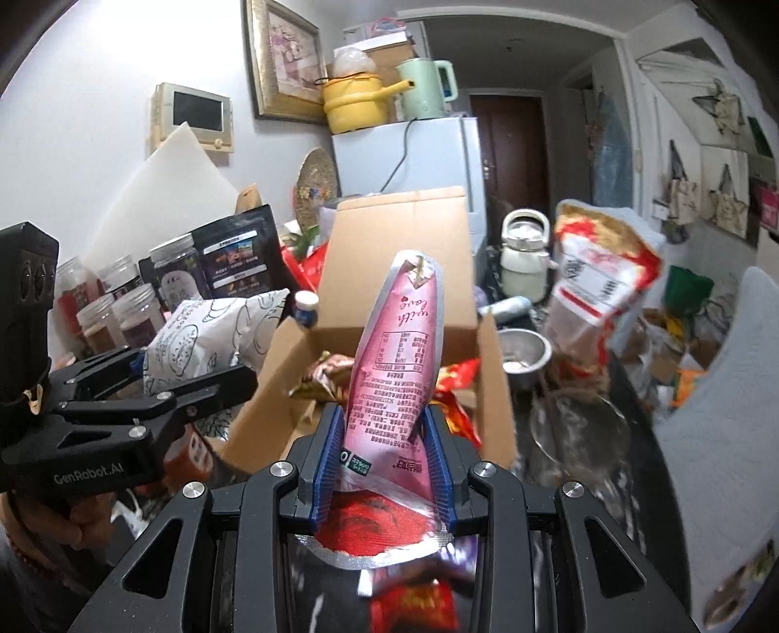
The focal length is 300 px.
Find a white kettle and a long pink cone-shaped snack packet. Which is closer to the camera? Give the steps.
White kettle: pixel (526, 262), depth ≈ 52.5 cm
Long pink cone-shaped snack packet: pixel (398, 352), depth ≈ 13.0 cm
Depths: 13.0 < 52.5
Answer: long pink cone-shaped snack packet
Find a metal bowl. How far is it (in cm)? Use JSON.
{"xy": [526, 350], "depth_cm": 40.4}
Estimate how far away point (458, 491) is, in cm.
7.3
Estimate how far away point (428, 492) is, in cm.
10.2
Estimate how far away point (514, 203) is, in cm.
324.3
